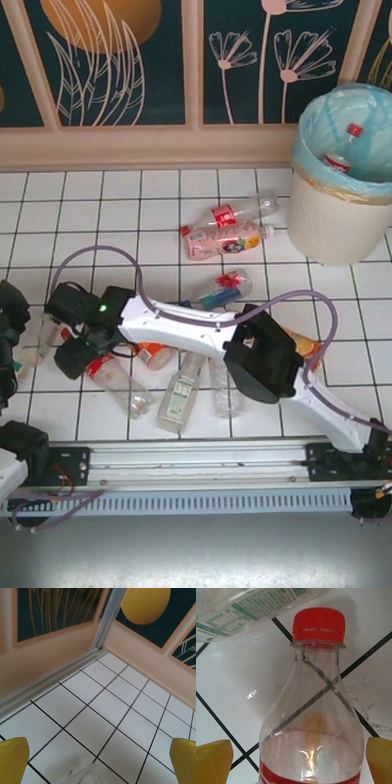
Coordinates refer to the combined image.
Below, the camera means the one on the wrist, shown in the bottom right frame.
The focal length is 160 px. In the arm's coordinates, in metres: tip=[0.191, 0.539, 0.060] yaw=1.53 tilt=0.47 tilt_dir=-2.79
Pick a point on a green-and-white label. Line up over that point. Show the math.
Green-and-white label: pixel (246, 608)
Where the gripper would land: (298, 747)
Gap right in the picture ≈ -0.029 m
Gap up in the picture ≈ 0.081 m
Picture right, in the arm's axes = (cos(yaw), sin(yaw)) = (cos(1.53), sin(1.53)) = (0.041, 0.999)
Picture up, in the arm's axes = (-sin(yaw), cos(yaw)) = (-0.999, 0.041)
Move = gap right × picture right + gap up × picture up = -0.029 × (0.041, 0.999) + 0.081 × (-0.999, 0.041) = (-0.082, -0.026) m
Target = tip + move = (0.191, 0.539) + (-0.082, -0.026) = (0.109, 0.513) m
Distance to move = √((-0.082)² + (-0.026)²) = 0.086 m
Lined up before moving (within 0.02 m)? 0.086 ≥ 0.02, so no
